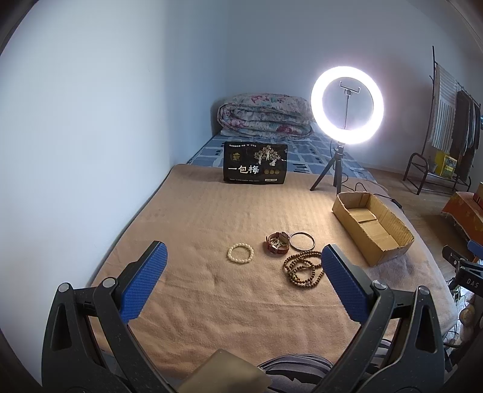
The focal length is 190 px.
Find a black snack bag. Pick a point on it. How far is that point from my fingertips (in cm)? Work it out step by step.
Where the fingertips would meet: at (242, 239), depth ≈ 13.1 cm
Black snack bag: at (255, 163), depth ≈ 67.2 cm
Forward = object depth − fingertip depth = 67.2 − 13.1 = 54.1 cm
Right of the fingertips ≈ 4.8 cm
Down from the fingertips ≈ -13.4 cm
Distance = √(forward² + right² + down²) = √(54.1² + 4.8² + (-13.4)²) = 55.9 cm
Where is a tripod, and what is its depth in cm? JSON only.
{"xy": [346, 104], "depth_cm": 48.1}
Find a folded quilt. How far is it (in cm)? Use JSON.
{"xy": [266, 116], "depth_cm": 124.8}
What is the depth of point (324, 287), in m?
0.33
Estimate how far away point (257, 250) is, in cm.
42.3
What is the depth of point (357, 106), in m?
0.48
